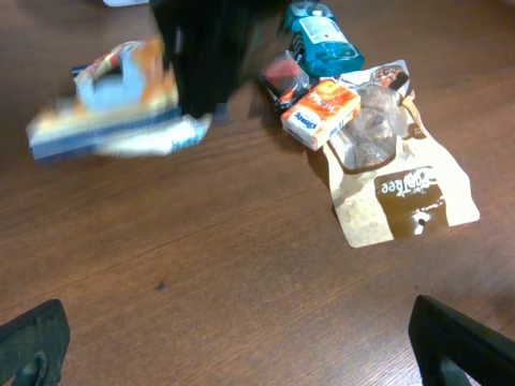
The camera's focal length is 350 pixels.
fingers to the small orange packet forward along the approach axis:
30.8cm.
